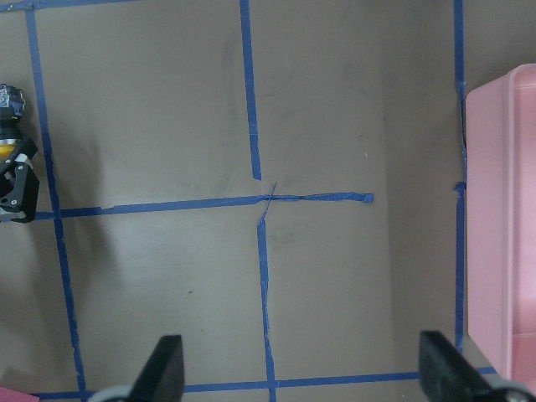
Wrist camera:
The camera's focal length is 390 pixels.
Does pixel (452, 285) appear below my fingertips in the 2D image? no
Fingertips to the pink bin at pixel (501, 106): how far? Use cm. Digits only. 32.2
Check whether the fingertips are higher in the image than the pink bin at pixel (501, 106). no
